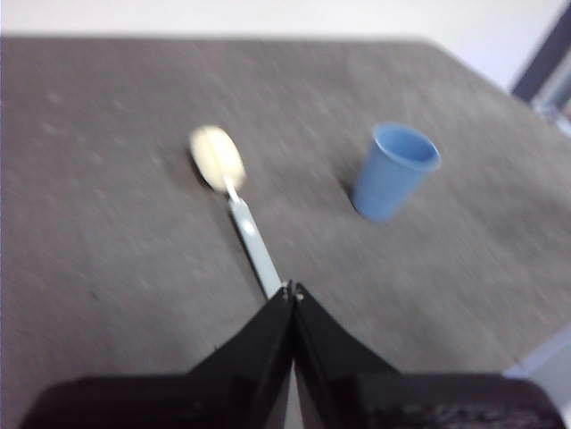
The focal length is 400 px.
If a sideways scanning beam hits the cup after the grey handle, is it travelling toward the left or right? Right.
In a mirrored, selfie-style preview of this shot, which way from the grey handle is the cup: right or left? Left.
